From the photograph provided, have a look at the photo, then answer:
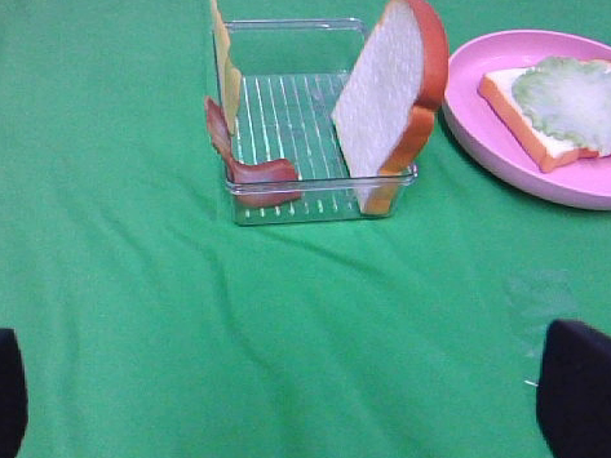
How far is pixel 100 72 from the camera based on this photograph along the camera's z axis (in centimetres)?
55.1

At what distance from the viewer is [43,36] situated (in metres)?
0.574

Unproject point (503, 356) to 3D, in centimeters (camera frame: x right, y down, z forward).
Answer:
(12.5, 8.1, 41.6)

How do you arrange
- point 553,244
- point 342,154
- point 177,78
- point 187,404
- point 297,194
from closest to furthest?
point 187,404 → point 297,194 → point 553,244 → point 342,154 → point 177,78

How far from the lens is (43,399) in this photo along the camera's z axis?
0.368 m

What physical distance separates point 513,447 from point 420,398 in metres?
0.057

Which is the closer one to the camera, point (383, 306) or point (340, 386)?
point (340, 386)

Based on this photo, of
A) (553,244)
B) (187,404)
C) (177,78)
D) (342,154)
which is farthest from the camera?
(177,78)

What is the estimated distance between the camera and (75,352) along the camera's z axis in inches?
15.28

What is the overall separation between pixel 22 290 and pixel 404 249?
26.1cm

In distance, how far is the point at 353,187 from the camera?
1.442 feet

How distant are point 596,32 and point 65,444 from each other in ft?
2.014

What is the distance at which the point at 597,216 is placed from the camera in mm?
501

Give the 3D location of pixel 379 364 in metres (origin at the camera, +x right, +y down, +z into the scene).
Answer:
(0.046, 0.084, 0.404)

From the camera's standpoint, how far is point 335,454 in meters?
0.367

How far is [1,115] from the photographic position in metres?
0.507

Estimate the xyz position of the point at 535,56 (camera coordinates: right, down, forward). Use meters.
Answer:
(0.214, -0.162, 0.601)

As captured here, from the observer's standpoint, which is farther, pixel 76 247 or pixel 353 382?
pixel 76 247

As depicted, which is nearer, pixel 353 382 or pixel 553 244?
pixel 353 382

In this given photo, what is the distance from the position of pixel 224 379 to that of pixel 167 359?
3.7 centimetres

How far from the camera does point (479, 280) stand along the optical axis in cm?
45.2

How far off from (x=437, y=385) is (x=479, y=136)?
0.232 m

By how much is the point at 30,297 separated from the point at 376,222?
0.800 feet
